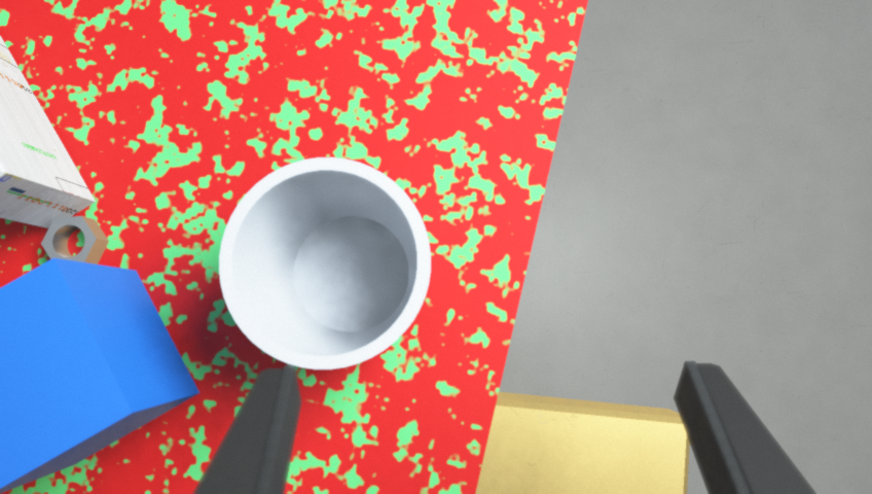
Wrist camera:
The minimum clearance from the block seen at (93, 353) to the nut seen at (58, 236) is 0.8 centimetres.
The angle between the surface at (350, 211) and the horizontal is 78°.
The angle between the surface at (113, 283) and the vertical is 0°.
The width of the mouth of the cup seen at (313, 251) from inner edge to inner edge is 4.9 centimetres.
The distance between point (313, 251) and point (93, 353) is 7.2 centimetres.
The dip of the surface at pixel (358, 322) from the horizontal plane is 0°.
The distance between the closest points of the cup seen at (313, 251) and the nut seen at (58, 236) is 6.0 centimetres.
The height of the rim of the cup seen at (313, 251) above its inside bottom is 4.6 centimetres.
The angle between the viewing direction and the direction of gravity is 6°.
